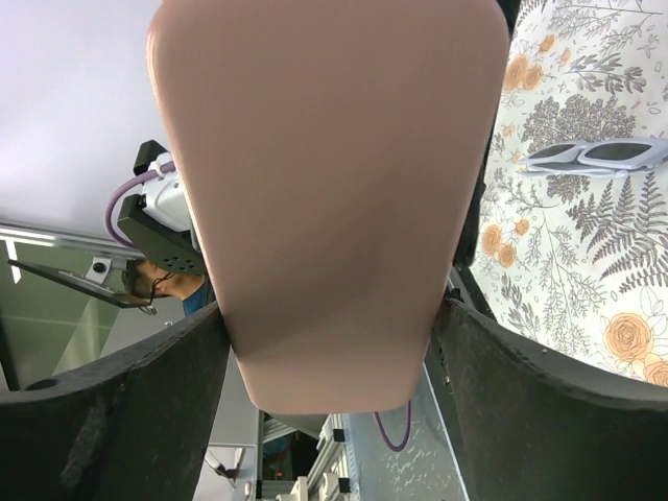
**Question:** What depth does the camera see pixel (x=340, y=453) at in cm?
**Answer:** 91.3 centimeters

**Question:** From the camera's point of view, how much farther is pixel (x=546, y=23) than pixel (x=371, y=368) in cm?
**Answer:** 34.0 centimeters

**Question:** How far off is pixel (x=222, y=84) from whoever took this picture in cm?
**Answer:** 7.9 centimeters

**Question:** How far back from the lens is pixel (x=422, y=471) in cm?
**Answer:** 58.3 centimeters

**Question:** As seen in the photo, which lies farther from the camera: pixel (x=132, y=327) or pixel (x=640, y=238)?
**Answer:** Pixel (x=132, y=327)

